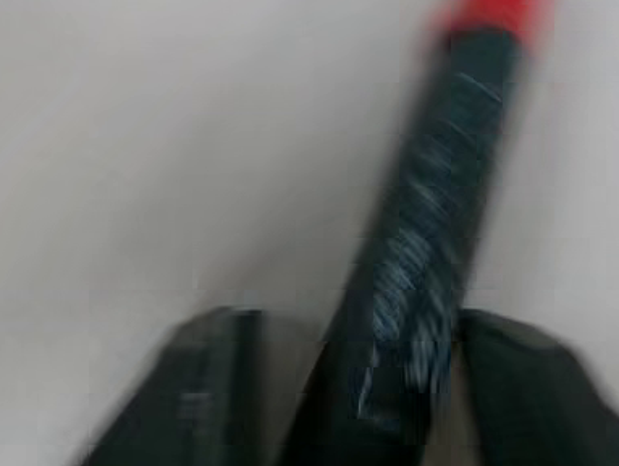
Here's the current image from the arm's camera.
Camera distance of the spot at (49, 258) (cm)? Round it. The spot at (49, 258) sits about 10 centimetres away.
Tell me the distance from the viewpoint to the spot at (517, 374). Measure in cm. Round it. I'd estimate 7 centimetres.
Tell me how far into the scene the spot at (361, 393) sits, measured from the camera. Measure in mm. About 81 millimetres.
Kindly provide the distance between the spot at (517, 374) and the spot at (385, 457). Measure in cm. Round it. Roughly 2 centimetres in a straight line.
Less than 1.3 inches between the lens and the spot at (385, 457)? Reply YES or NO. NO
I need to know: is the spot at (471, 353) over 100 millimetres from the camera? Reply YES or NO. NO
